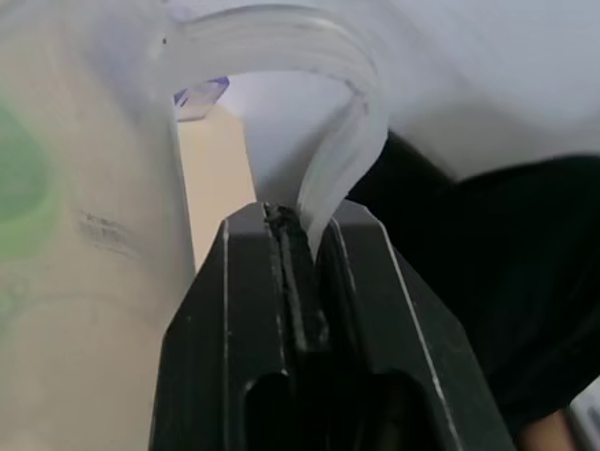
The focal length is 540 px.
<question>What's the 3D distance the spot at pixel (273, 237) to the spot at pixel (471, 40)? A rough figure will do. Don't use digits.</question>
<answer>Seventy-three centimetres</answer>
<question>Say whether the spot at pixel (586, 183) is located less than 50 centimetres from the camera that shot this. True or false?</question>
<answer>False</answer>
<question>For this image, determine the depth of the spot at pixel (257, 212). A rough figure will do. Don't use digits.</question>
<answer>Eight centimetres</answer>
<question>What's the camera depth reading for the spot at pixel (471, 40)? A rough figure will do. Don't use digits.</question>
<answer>Seventy-two centimetres</answer>
